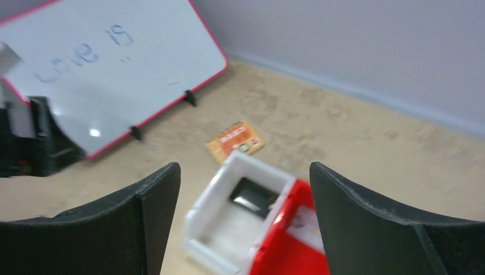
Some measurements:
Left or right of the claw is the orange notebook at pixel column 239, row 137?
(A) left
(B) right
A
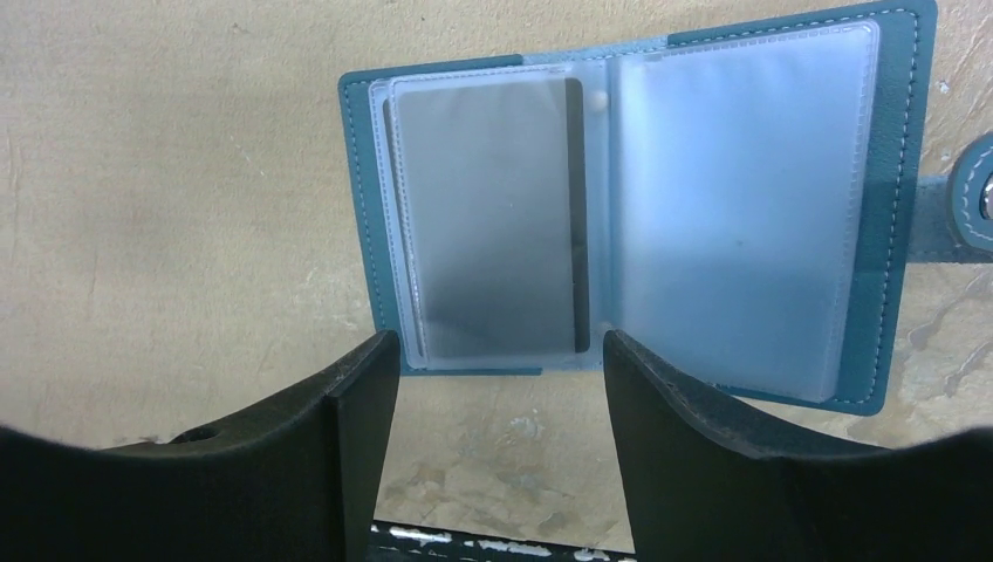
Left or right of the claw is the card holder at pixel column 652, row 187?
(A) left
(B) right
B
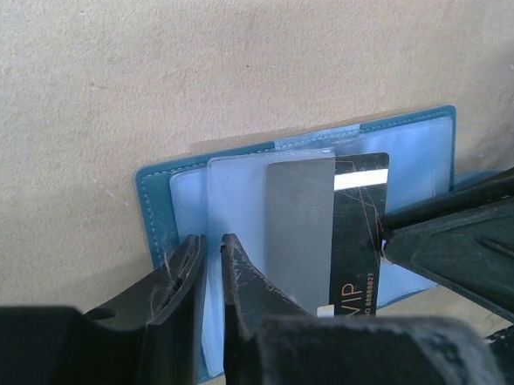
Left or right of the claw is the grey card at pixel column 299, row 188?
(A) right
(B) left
A
